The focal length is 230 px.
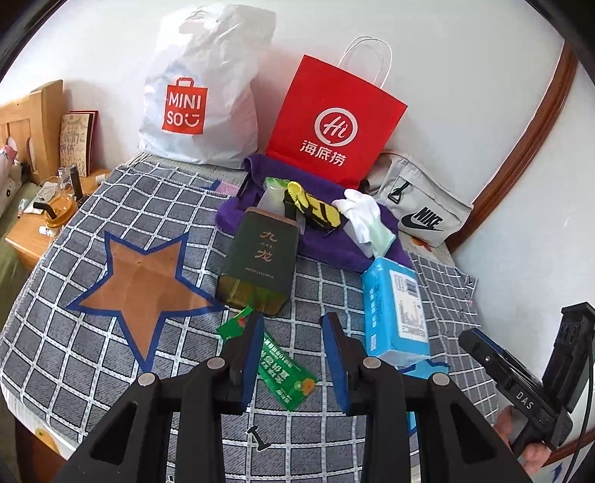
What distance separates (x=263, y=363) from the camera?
229mm

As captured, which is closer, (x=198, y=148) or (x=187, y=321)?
(x=187, y=321)

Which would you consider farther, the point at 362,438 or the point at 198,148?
the point at 198,148

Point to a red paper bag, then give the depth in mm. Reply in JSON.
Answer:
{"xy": [334, 121], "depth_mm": 415}

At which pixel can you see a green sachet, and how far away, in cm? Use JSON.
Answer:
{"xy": [285, 379], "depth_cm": 22.6}

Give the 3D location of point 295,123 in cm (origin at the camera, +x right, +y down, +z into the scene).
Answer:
(-0.3, -23.7, 42.6)

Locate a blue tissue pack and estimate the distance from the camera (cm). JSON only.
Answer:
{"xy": [395, 311], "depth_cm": 28.9}

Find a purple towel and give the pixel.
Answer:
(334,243)

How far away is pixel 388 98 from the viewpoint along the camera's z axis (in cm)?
37.3

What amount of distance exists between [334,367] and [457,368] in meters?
0.436

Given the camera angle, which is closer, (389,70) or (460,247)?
(389,70)

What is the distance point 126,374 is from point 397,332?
0.322 metres

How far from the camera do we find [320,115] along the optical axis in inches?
16.15

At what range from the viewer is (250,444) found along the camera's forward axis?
0.535ft

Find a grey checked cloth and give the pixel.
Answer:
[69,338]

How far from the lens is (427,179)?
0.500m

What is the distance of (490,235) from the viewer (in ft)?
1.977

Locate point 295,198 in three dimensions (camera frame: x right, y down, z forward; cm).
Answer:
(-0.3, -7.3, 39.2)

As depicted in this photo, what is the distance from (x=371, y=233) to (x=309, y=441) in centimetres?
33.3

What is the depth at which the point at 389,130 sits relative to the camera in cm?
42.1

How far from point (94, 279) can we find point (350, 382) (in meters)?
0.297

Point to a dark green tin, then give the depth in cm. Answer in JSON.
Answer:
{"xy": [258, 258], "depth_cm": 25.4}

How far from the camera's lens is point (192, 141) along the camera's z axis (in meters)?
0.361
